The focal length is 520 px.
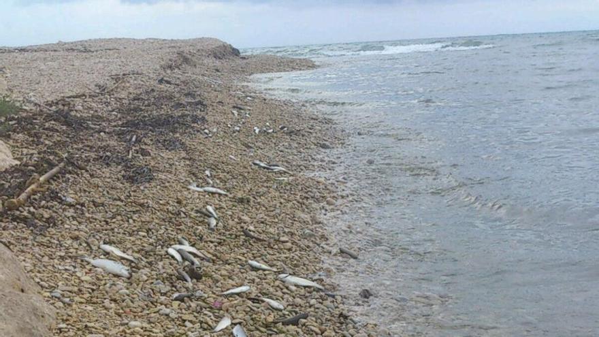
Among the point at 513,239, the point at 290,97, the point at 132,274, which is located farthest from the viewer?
the point at 290,97

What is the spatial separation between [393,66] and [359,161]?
31.5 metres

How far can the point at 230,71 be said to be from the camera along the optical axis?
33.3m

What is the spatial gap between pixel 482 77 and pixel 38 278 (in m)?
26.5

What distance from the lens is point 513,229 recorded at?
7723 millimetres

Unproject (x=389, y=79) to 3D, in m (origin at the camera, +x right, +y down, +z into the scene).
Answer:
(5.20, -5.18, 30.38)

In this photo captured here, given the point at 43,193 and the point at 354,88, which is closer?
the point at 43,193

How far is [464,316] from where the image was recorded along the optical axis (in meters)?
5.37

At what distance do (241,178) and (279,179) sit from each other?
78cm

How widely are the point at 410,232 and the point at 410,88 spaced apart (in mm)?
18080

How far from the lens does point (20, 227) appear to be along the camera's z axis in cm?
525

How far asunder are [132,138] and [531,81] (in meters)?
20.4

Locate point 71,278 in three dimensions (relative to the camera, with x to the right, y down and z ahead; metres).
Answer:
(-1.99, 0.97, 4.58)

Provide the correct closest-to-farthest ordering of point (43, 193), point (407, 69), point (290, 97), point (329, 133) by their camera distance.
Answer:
1. point (43, 193)
2. point (329, 133)
3. point (290, 97)
4. point (407, 69)

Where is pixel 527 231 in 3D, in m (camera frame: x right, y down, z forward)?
(3.31, 0.92, 7.59)

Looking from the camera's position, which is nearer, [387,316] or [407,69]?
[387,316]

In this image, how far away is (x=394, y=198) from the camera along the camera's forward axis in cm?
932

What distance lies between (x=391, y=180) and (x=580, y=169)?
11.9ft

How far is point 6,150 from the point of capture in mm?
7273

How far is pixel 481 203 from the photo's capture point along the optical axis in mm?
8805

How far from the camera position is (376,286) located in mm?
6148

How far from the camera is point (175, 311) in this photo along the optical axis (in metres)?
4.66

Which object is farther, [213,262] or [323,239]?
[323,239]
